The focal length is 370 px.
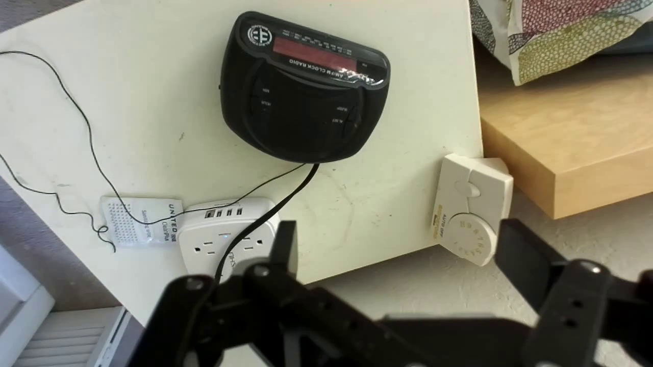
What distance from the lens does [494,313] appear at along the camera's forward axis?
420 mm

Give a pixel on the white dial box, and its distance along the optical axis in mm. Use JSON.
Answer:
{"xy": [472, 211], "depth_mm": 378}

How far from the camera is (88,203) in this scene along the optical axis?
1.248ft

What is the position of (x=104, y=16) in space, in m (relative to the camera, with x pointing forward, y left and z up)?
(0.297, 0.179, 0.135)

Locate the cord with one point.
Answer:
(261, 219)

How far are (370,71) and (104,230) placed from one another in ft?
1.049

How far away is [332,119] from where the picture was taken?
0.307 meters

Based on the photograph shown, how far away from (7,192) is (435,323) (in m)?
1.432

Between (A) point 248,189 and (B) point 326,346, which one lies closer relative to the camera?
(B) point 326,346

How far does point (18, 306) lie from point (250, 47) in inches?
57.00

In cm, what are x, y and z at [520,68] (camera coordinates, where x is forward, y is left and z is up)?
(42.9, -21.9, 13.6)

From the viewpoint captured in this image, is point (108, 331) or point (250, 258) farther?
point (108, 331)

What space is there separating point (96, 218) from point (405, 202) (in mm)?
330

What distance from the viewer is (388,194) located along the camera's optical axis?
1.355 ft

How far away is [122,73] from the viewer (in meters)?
0.321

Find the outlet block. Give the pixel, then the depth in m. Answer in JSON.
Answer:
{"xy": [206, 231], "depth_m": 0.361}

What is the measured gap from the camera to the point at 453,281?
46.1cm

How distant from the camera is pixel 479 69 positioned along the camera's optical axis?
20.12 inches

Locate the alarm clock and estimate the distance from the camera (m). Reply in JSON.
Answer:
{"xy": [305, 94], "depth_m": 0.294}

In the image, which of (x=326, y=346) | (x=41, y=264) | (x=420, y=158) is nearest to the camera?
(x=326, y=346)

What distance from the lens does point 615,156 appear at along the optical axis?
1.025ft
